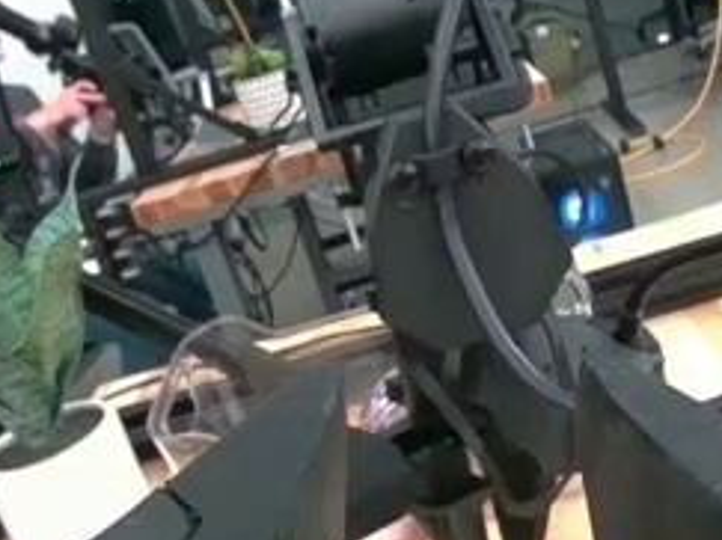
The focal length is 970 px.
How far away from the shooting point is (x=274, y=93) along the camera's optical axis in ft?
6.142

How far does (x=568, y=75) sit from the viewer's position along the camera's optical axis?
444.3 centimetres

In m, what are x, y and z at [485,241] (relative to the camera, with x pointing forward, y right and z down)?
(0.306, 0.040, -0.009)

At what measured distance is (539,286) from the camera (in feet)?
1.027

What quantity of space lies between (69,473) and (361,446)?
12.34 inches

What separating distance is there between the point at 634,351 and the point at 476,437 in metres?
0.068

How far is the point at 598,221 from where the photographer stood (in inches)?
90.97

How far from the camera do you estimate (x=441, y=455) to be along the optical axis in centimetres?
37.9

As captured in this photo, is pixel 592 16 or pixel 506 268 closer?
pixel 506 268

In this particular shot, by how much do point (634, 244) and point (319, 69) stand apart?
509 millimetres

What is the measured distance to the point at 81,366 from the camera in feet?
2.252

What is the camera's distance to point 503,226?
30.6cm

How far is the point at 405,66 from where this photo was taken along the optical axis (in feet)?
1.195

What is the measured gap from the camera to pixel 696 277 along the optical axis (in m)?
0.709

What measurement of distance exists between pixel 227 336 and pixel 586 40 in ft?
13.239

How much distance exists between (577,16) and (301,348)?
12.897 feet

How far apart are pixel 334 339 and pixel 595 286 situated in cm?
21.0

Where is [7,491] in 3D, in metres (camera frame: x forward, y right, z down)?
(0.614, -0.222, 0.139)

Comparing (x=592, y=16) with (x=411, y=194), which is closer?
(x=411, y=194)

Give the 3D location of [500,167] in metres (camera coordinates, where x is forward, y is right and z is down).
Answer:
(0.301, 0.044, -0.032)
